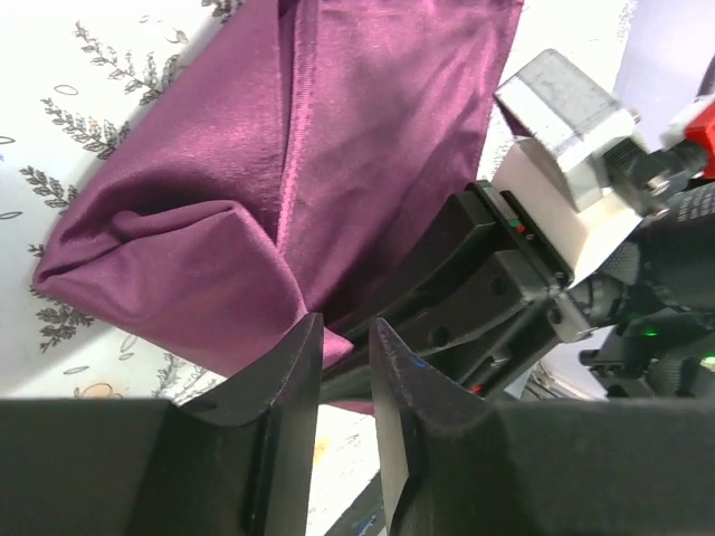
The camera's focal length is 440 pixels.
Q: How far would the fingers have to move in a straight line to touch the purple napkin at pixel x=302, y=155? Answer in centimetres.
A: 7.0cm, roughly.
